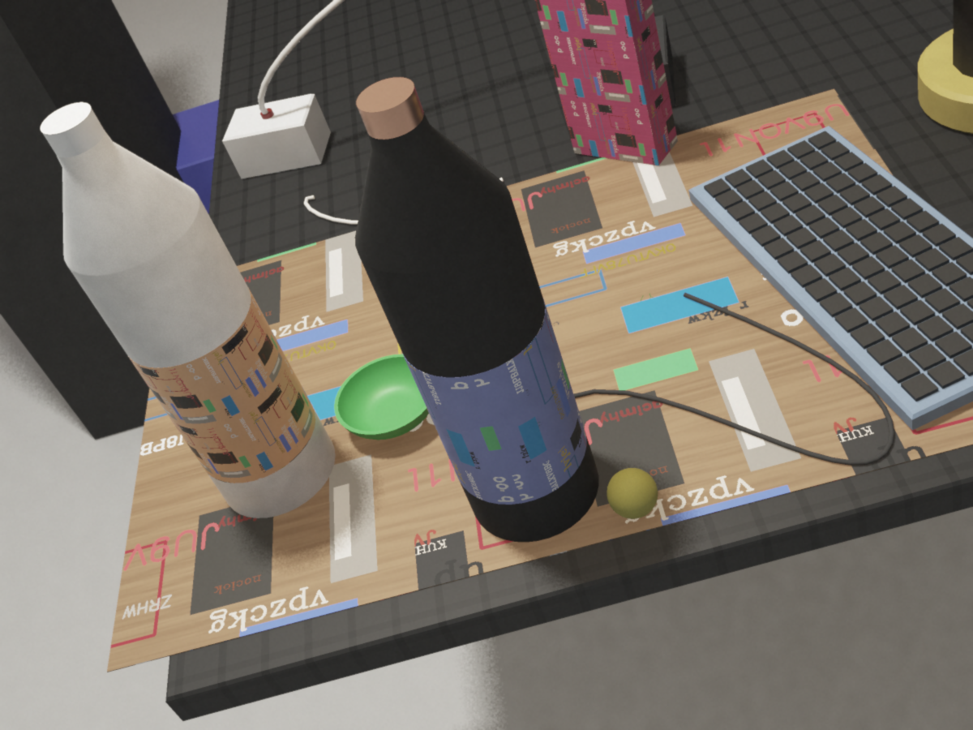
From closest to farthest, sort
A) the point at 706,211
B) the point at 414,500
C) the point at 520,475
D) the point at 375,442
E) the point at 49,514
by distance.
1. the point at 520,475
2. the point at 414,500
3. the point at 375,442
4. the point at 706,211
5. the point at 49,514

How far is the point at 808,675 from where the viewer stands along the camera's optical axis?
1.532 meters

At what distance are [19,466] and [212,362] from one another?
1744 mm

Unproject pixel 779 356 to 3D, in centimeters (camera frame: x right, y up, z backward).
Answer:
(20.3, 0.6, -80.1)

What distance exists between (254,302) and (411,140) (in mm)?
227

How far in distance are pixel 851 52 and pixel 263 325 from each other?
0.608 m

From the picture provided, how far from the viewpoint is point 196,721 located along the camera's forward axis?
174.3cm

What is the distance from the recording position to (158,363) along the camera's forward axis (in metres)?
0.719

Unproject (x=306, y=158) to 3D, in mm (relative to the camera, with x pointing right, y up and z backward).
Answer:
(-178, 204, -1142)

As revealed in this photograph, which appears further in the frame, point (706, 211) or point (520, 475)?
point (706, 211)

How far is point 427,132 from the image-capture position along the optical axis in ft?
1.892

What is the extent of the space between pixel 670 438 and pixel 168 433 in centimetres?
40.3

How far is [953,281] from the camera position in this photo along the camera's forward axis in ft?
2.573

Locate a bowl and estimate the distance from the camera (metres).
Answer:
[380,400], 0.873 metres

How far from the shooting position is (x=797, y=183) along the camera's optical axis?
0.900 m

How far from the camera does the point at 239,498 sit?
813 millimetres

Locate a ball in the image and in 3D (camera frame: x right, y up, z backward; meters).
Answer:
(632, 493), at (0.090, -0.080, -0.714)

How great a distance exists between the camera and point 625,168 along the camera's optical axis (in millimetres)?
1005

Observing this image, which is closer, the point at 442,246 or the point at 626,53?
the point at 442,246
